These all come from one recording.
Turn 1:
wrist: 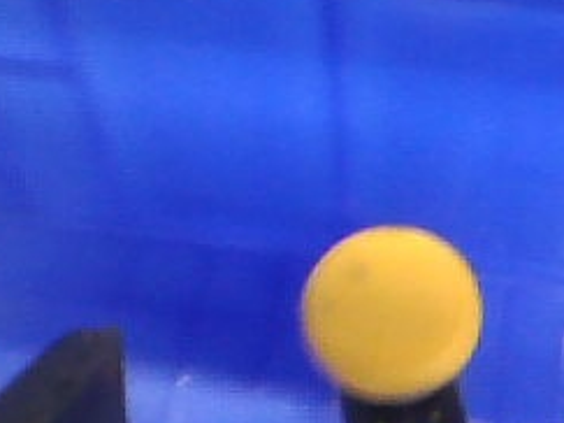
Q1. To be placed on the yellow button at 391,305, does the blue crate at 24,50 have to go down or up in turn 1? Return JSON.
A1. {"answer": "down"}

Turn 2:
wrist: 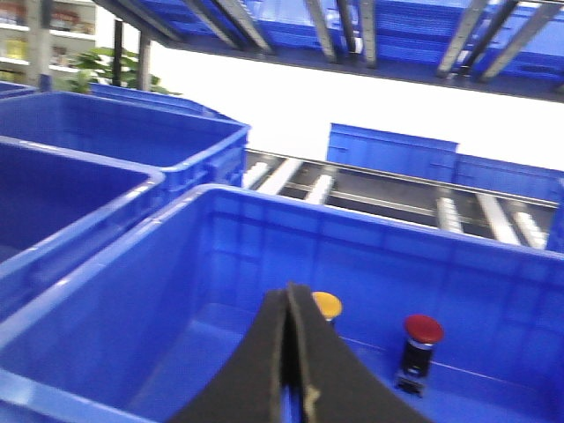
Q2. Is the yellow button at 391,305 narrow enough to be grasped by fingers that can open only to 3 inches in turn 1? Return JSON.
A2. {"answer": true}

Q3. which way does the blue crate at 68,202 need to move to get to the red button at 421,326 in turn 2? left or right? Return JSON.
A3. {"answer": "right"}

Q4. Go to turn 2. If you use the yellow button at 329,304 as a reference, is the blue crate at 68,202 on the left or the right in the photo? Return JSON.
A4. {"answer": "left"}

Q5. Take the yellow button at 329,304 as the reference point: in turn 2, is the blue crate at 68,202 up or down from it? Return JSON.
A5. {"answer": "up"}

